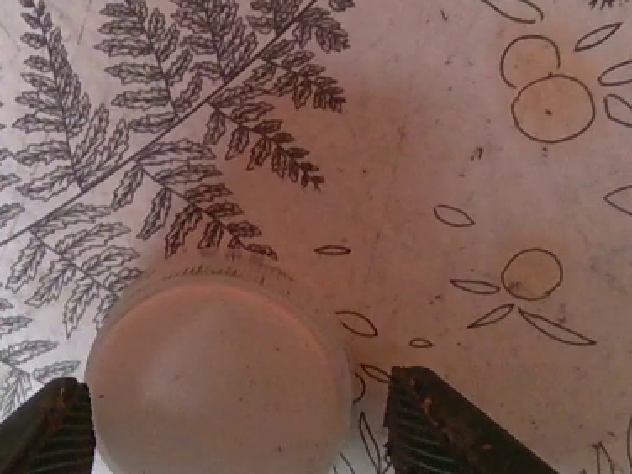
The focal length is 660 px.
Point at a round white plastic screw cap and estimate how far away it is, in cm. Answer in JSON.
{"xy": [215, 424], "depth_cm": 9.0}
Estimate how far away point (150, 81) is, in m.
0.100
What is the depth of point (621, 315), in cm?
9.5
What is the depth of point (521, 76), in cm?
9.2
